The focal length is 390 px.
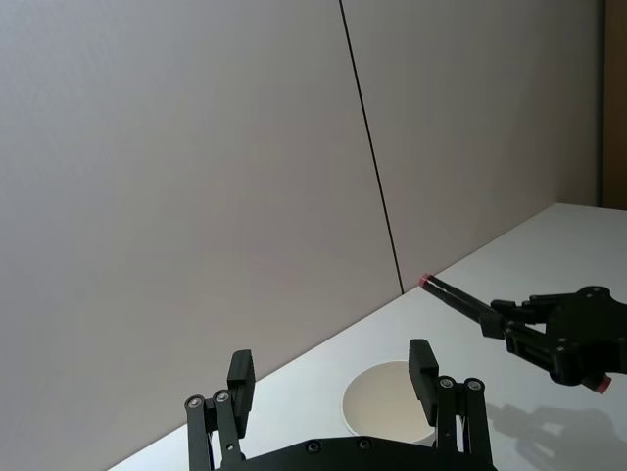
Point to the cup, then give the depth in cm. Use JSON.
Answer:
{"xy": [386, 397], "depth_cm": 33.0}

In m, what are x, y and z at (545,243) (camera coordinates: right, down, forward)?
(0.404, 0.025, 0.672)

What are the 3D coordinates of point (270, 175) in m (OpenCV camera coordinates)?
(-0.055, -0.068, 0.482)

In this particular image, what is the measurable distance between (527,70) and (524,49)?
0.036 metres

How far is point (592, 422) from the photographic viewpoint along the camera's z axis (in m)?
0.362

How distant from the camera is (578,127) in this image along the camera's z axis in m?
0.796

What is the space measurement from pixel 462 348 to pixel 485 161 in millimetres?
348

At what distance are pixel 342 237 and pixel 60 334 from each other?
1.159 ft

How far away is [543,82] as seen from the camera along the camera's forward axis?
2.337ft

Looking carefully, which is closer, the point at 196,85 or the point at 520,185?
the point at 196,85

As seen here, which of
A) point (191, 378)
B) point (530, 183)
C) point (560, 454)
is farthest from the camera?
point (530, 183)

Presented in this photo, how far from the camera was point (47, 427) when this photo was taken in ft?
1.311

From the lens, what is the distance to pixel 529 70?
68.8 cm

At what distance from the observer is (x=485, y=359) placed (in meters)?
0.460

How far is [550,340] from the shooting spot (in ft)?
0.774

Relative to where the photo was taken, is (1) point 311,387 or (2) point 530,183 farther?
(2) point 530,183

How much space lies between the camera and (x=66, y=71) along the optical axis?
0.360 meters

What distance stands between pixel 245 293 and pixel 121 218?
0.561 ft
